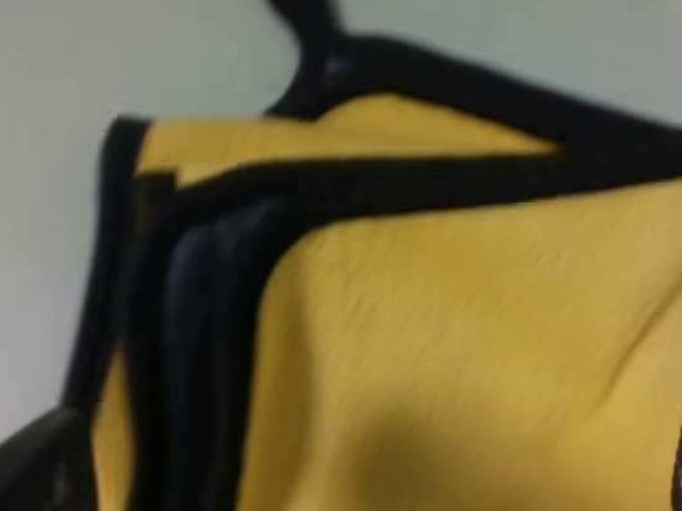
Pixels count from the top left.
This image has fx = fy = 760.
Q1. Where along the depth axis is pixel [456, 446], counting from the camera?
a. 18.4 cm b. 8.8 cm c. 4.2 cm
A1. a

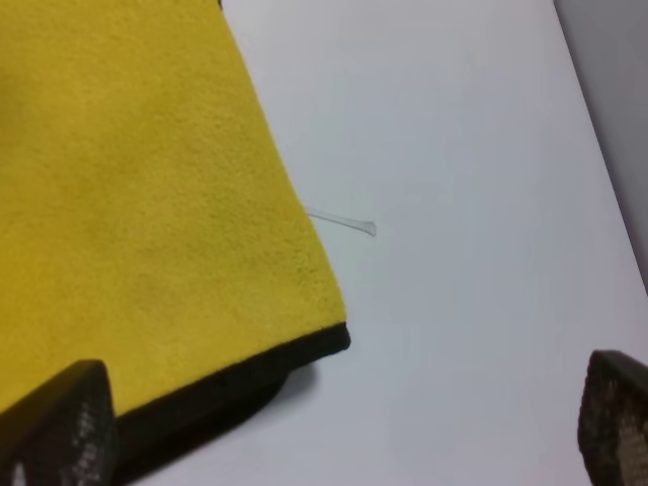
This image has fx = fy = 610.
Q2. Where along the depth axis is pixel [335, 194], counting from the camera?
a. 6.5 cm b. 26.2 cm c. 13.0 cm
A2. b

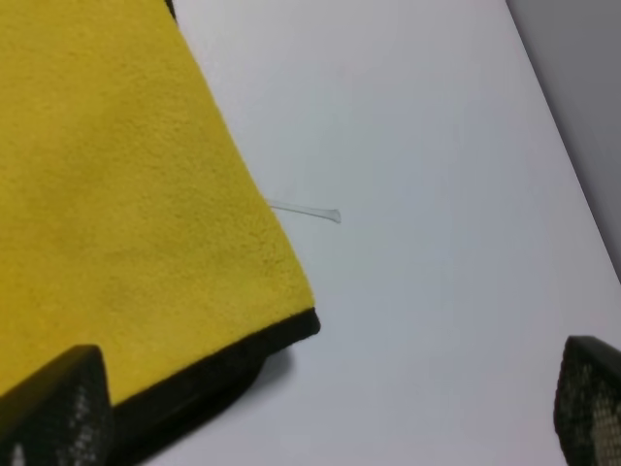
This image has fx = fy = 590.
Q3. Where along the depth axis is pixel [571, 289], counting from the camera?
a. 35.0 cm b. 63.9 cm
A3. a

